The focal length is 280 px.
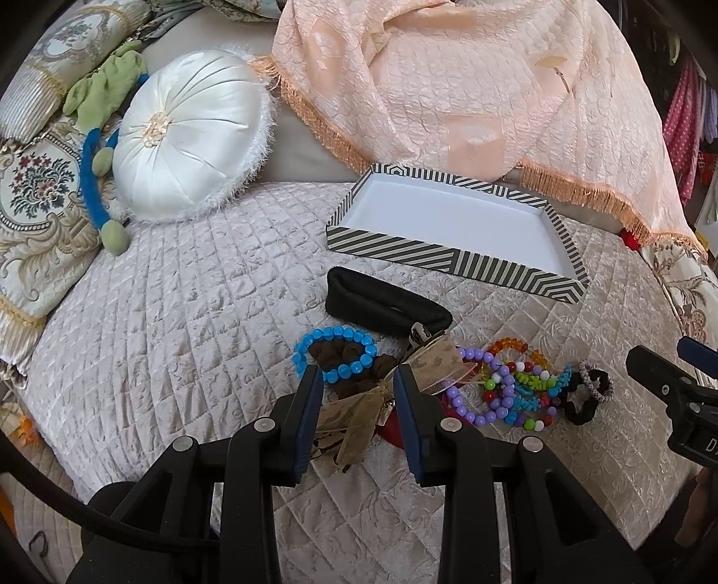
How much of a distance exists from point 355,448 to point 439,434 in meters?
0.11

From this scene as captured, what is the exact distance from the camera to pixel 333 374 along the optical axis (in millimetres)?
198

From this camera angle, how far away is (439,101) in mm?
368

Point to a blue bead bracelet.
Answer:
(334, 353)

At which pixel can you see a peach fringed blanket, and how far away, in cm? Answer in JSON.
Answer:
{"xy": [471, 81], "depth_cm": 33.8}

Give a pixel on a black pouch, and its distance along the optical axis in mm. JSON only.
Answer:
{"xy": [386, 303], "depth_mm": 222}

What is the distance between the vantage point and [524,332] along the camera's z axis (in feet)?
0.82

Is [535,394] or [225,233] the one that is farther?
[225,233]

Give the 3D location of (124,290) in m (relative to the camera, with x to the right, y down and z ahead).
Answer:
(-0.351, -0.016, 0.300)

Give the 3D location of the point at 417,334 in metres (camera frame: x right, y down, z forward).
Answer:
(0.043, 0.025, 0.202)

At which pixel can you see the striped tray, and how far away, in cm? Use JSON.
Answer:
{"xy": [453, 258], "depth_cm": 28.6}

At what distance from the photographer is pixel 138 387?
0.666ft

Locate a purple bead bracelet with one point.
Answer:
(494, 391)

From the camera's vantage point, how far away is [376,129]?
1.298 ft

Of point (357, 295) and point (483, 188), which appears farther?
point (483, 188)

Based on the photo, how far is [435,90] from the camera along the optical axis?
0.36 meters

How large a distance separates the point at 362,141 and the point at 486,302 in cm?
35.0

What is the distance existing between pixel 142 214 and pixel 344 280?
46.2 cm

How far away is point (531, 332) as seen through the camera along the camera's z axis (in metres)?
0.25

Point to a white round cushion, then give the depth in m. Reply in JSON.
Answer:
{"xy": [189, 135], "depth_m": 0.335}

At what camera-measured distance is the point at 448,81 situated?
1.145ft

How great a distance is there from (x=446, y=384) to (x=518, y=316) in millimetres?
142

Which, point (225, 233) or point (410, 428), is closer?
point (410, 428)
